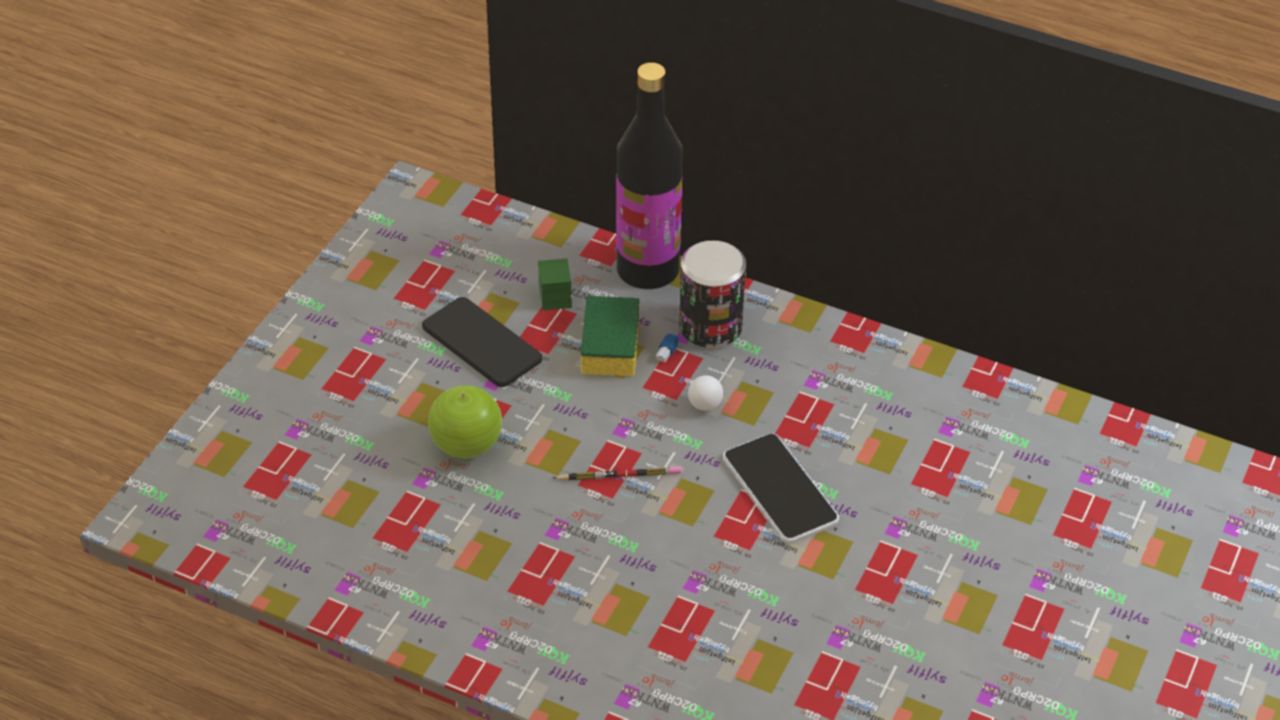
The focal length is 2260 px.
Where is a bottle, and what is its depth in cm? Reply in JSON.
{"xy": [649, 190], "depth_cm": 258.6}
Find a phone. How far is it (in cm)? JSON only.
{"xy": [482, 342], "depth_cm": 262.4}
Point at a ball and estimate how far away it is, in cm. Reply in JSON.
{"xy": [705, 393], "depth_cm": 253.6}
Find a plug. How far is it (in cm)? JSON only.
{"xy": [667, 347], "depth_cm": 261.5}
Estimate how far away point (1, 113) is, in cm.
410.1
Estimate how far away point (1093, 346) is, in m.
2.896
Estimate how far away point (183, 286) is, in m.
3.795
